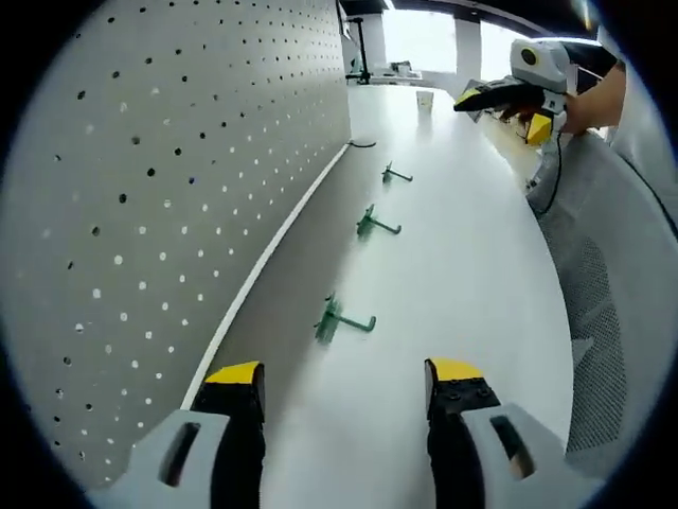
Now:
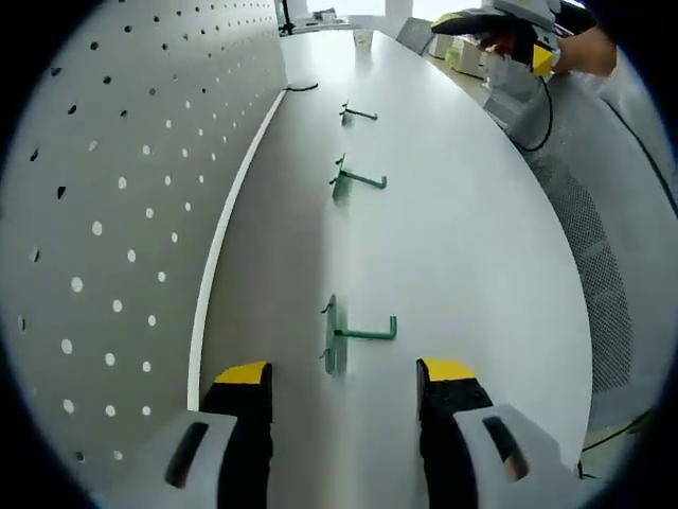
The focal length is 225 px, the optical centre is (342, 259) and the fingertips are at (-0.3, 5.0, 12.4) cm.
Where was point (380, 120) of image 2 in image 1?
[414, 182]
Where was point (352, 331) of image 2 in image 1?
[342, 317]
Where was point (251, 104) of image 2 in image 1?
[315, 154]
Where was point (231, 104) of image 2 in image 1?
[299, 152]
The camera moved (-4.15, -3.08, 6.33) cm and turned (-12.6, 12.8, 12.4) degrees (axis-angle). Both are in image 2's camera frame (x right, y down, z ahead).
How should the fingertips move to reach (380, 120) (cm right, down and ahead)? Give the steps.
Same point in image 1: (414, 182)
Lens distortion: large, but it mostly cancels out here
Corrected for the turn = (414, 182) rotated by (12.6, -12.8, -12.4) degrees = (342, 116)
Disparity in x = 342 - 380 = -38 px
Pixels from centre = 342 - 342 = 0 px
Depth = (focal length · move right - pixels from centre · move ahead) / disparity = (225 · (-4.15) - 0 · 6.33) / (-38) = (-933.75 - 0) / (-38) = -933.75 / (-38) = 24.6 cm
Right of the camera ≈ 4.9 cm
Down from the camera ≈ -17.8 cm
From the fingertips = (right, down, depth) - fingertips = (4.9, -17.8, 24.6) - (-0.3, 5.0, 12.4) = (5.2, -22.8, 12.2) cm
Between the fingers? no
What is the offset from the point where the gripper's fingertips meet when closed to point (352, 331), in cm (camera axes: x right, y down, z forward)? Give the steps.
Same point in image 1: (342, 317)
Lens distortion: small
Corrected for the turn = (342, 317) rotated by (12.6, -12.8, -12.4) degrees = (299, 271)
Disparity in y = 271 - 331 = -60 px
Pixels from centre = 271 - 259 = 12 px
Depth = (focal length · move down - pixels from centre · move ahead) / disparity = (225 · (-3.08) - 12 · 6.33) / (-60) = (-693 - 75.96) / (-60) = -768.96 / (-60) = 12.8 cm
Right of the camera ≈ 0.6 cm
Down from the camera ≈ 4.3 cm
From the fingertips = (right, down, depth) - fingertips = (0.6, 4.3, 12.8) - (-0.3, 5.0, 12.4) = (0.9, -0.7, 0.4) cm
Between the fingers? yes
